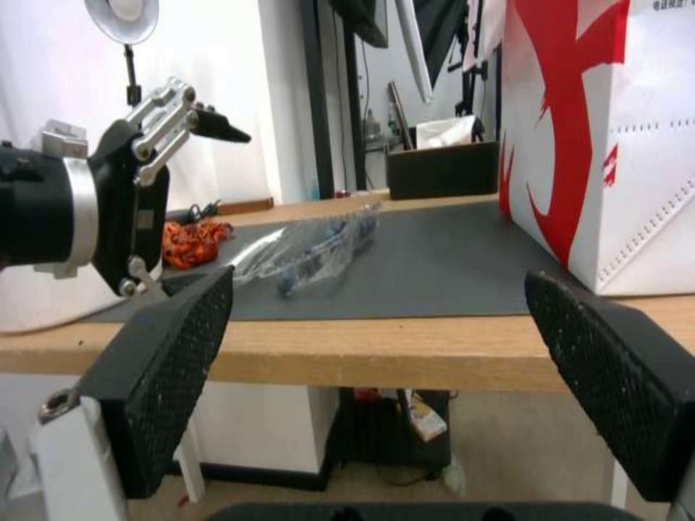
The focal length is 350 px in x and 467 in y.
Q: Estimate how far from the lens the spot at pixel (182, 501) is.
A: 128.9 cm
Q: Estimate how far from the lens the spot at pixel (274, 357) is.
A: 28.4 cm
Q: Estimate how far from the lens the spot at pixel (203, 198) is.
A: 100.6 cm
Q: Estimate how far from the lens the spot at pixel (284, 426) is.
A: 121.2 cm
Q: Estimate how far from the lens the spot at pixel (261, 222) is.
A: 75.9 cm
